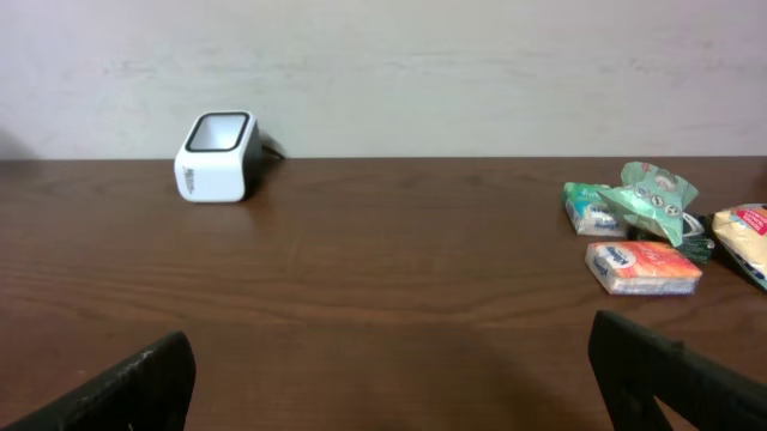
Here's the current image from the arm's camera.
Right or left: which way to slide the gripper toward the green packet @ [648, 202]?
Right
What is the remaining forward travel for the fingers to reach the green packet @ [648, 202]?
About 10.5 inches
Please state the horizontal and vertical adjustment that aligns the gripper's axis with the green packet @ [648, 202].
9.9 inches right and 2.8 inches down
